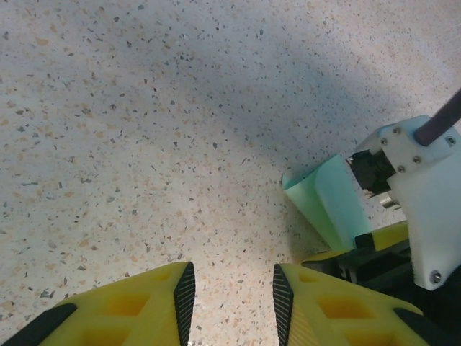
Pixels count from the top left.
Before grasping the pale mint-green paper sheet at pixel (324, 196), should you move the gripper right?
Yep.
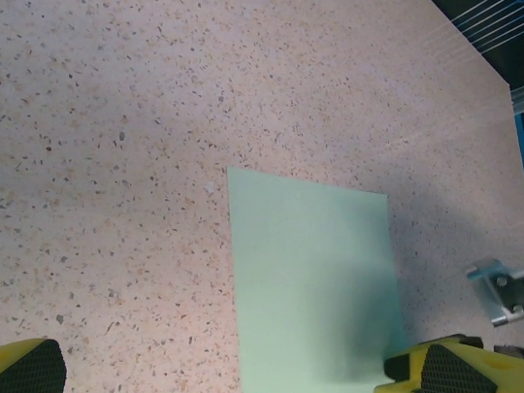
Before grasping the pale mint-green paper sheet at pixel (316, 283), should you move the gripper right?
Yep.
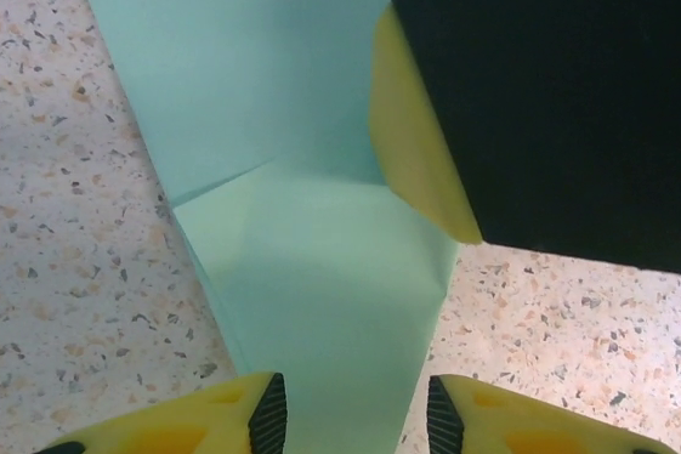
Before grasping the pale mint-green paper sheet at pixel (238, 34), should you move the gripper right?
Nope.
